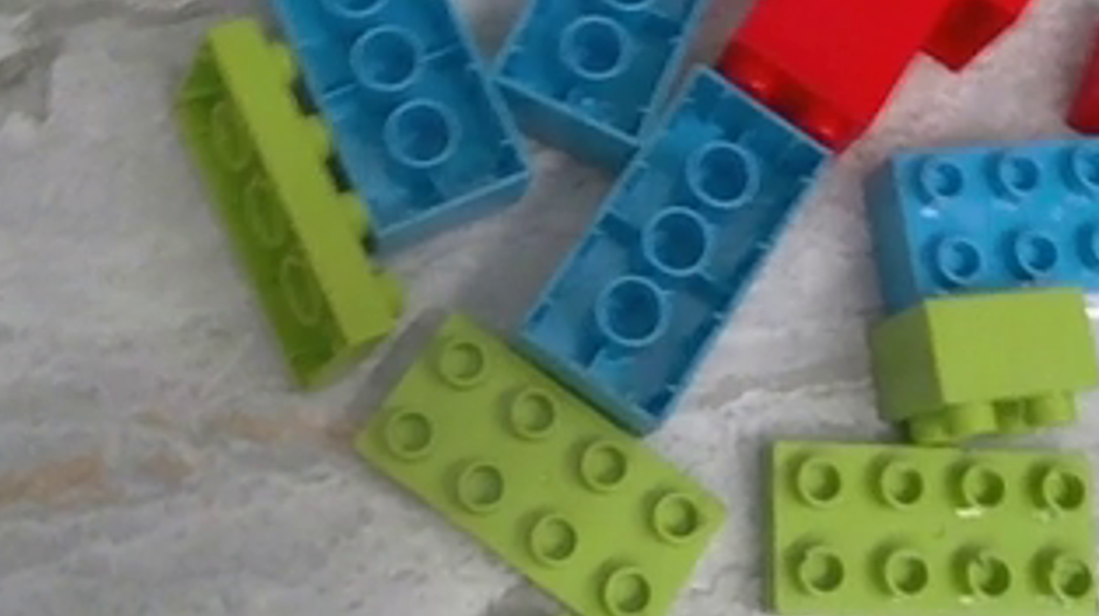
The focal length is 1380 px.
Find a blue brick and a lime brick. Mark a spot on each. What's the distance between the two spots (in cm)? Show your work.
Blue brick: at (397, 78), depth ≈ 26.7 cm
Lime brick: at (512, 456), depth ≈ 25.2 cm
Gap in the image plane ≈ 7.4 cm
Depth gap = 26.7 − 25.2 = 1.5 cm
Distance = √(gap in the image plane² + depth gap²) = √(7.4² + 1.5²) = 7.6 cm
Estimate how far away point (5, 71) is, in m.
0.270
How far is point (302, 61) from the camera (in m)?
0.254
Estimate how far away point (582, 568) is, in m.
0.247
